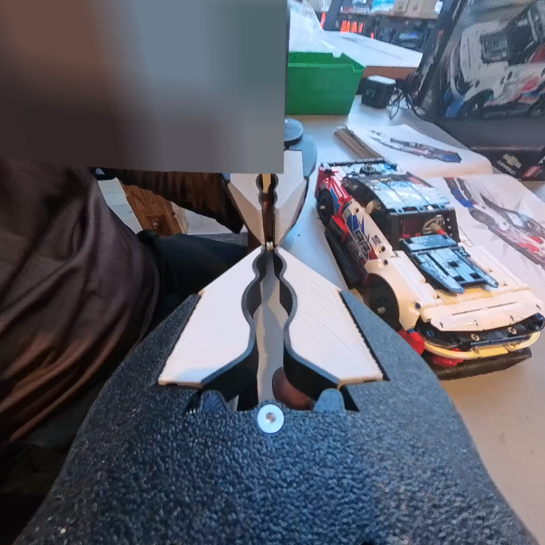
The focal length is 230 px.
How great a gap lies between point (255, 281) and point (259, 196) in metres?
0.09

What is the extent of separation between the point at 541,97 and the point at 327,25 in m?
3.25

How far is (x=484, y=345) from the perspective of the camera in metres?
0.17

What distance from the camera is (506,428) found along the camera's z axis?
17.4 cm

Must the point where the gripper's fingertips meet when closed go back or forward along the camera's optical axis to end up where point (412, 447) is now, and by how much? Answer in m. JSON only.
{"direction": "back", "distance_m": 0.105}

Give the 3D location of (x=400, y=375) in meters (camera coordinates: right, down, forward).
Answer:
(0.036, 0.029, 0.065)

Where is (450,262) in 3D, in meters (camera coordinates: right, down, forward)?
(0.160, -0.009, 0.206)

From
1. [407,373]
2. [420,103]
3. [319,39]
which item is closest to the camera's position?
[407,373]

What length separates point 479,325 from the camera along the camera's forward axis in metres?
0.17

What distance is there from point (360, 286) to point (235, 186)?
0.17m

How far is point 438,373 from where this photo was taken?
0.19 m

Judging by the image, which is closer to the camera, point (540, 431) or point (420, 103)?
point (540, 431)

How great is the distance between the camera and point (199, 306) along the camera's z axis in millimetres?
89

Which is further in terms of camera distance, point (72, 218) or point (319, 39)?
point (319, 39)

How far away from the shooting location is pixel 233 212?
0.31 meters

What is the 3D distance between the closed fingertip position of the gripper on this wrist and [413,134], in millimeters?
578

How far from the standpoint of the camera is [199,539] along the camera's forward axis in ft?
0.12

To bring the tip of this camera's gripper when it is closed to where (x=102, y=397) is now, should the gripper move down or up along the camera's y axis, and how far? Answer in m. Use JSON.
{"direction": "down", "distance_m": 0.047}

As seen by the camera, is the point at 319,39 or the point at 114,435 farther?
the point at 319,39

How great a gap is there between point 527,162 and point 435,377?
1.859 ft

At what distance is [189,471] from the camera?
4.4cm

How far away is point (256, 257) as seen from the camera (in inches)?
4.77

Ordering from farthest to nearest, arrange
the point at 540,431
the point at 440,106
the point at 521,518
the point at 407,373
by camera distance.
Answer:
1. the point at 440,106
2. the point at 540,431
3. the point at 521,518
4. the point at 407,373

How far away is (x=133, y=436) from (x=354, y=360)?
0.06 m

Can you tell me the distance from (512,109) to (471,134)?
0.08 metres

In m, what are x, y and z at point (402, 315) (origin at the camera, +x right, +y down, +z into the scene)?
(0.108, 0.036, 0.190)

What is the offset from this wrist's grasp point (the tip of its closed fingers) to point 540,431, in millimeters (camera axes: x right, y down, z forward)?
(203, 134, 21)
